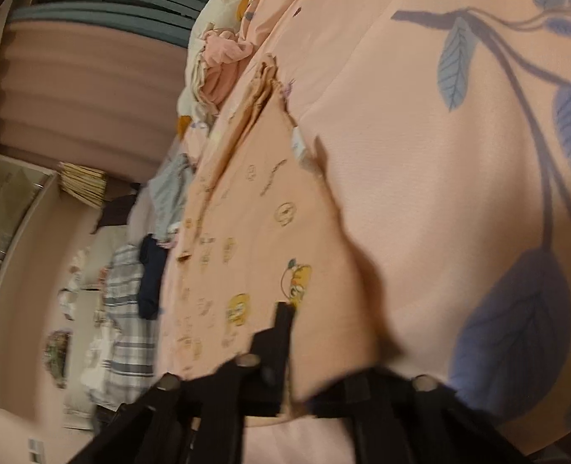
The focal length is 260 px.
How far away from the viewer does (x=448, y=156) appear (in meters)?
0.07

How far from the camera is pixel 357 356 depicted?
7.1cm

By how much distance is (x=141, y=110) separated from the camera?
4.289ft

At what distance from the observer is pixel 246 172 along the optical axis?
241 millimetres

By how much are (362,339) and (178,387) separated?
2.44 inches

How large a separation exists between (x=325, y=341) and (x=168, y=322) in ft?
1.88

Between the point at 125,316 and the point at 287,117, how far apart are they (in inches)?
38.50

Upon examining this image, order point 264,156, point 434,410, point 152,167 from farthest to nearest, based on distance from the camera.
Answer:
1. point 152,167
2. point 264,156
3. point 434,410

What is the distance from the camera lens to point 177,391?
2.55 inches

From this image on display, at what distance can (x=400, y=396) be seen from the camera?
0.06 metres

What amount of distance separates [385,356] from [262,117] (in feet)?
0.84

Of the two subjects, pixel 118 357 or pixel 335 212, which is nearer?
pixel 335 212

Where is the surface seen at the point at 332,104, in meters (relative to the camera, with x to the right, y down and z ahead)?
(0.026, -0.074, 0.134)

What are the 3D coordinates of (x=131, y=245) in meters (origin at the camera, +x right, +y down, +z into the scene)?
(-0.762, 0.058, 1.110)

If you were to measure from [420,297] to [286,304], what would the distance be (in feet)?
0.20

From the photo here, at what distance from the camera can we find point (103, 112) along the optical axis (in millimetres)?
1221

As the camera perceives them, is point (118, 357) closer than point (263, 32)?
No

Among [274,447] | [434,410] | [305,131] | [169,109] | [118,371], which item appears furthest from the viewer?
[169,109]

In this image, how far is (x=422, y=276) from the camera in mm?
65

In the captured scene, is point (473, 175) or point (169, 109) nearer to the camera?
point (473, 175)

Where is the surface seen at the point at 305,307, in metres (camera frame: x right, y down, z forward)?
(0.008, 0.029, 0.095)

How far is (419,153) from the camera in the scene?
0.08 metres

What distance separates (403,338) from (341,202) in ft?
0.20
